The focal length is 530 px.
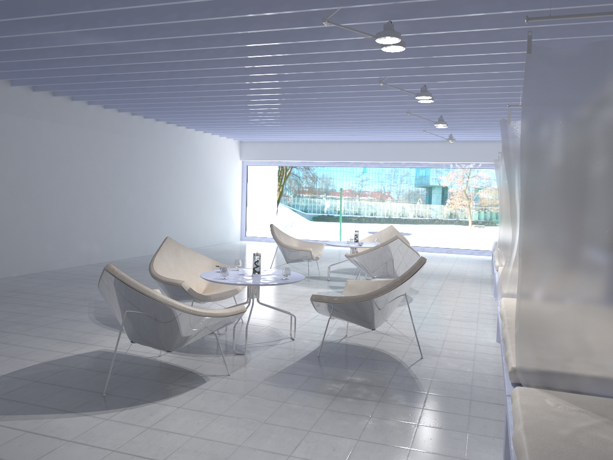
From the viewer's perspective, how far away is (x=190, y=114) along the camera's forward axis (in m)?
9.14

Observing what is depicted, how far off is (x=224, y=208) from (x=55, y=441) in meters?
10.2

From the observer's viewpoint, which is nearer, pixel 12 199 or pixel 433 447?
pixel 433 447

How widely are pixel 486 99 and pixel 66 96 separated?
19.3ft

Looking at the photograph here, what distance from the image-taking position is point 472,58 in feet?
16.3

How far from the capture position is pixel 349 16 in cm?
392

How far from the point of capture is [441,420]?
9.33ft

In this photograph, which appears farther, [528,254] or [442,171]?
[442,171]

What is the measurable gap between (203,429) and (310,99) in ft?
18.0

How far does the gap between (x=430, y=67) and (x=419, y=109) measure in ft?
8.15

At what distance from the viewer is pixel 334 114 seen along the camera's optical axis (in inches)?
327

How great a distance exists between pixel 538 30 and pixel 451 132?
238 inches

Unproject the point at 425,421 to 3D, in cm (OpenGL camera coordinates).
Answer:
(63, -102, -282)

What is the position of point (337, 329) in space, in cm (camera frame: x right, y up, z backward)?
(27, -88, -471)

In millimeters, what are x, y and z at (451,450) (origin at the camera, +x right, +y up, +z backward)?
(682, -1038, -2506)

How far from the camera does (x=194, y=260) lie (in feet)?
16.4

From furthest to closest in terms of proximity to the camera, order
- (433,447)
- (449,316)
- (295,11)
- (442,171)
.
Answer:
1. (442,171)
2. (449,316)
3. (295,11)
4. (433,447)

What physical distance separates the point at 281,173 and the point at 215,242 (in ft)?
11.3

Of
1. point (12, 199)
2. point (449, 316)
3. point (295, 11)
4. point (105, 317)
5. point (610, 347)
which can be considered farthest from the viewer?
point (12, 199)

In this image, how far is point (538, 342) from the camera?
2.34 m

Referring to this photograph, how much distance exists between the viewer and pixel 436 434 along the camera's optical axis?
267cm

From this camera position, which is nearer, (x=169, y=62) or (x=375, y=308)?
(x=375, y=308)

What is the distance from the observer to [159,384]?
3.24 metres
